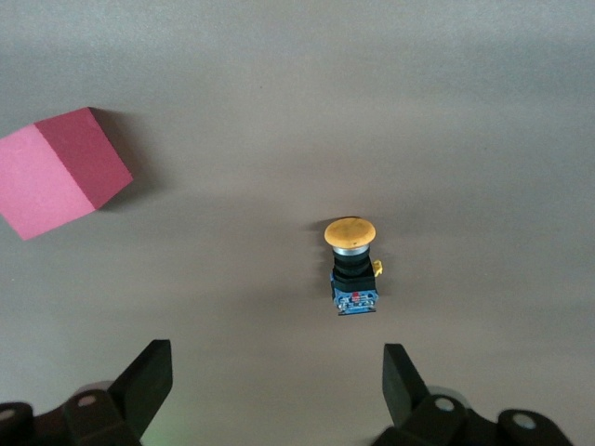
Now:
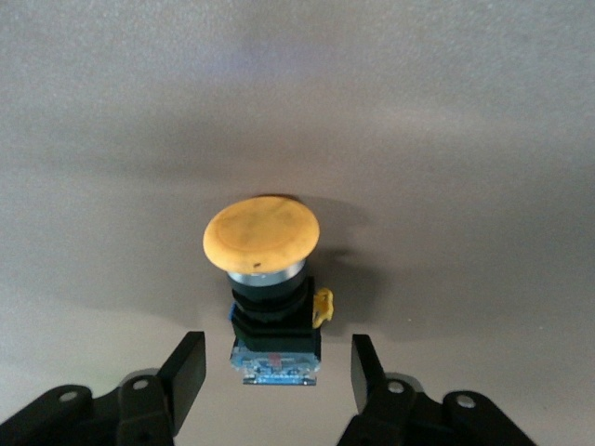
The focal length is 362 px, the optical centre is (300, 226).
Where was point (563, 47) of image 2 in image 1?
[462, 149]
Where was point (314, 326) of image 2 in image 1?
[375, 276]
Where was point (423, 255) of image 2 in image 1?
[420, 240]
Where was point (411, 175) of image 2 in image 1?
[410, 202]
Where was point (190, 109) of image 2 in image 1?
[314, 183]
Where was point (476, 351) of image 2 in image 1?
[454, 292]
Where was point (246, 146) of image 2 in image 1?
[338, 196]
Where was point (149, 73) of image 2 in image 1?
[299, 170]
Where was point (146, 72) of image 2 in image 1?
[298, 170]
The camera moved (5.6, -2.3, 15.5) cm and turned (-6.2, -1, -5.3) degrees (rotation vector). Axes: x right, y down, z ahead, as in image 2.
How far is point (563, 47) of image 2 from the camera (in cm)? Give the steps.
Match in image 1: (462, 149)
Lens distortion: small
Corrected for the turn = (462, 149) rotated by (6.2, 1, 5.3) degrees = (483, 123)
Shift in x = 483 − 563 = -80 px
Pixels from centre = 483 − 300 = 183 px
Depth = (focal length × move right − pixels from centre × move ahead) ÷ shift = (362 × 5.6 − 183 × 15.5) ÷ (-80) = (2027.2 − 2836.5) ÷ (-80) = -809.3 ÷ (-80) = 10.1 cm
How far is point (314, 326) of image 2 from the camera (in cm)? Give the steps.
Match in image 1: (375, 276)
Lens distortion: small
Corrected for the turn = (375, 276) rotated by (6.2, 1, 5.3) degrees = (378, 244)
Shift in y = 244 − 326 = -82 px
Pixels from centre = 244 − 226 = 18 px
Depth = (focal length × move down − pixels from centre × move ahead) ÷ shift = (362 × (-2.3) − 18 × 15.5) ÷ (-82) = (-832.6 − 279) ÷ (-82) = -1111.6 ÷ (-82) = 13.6 cm
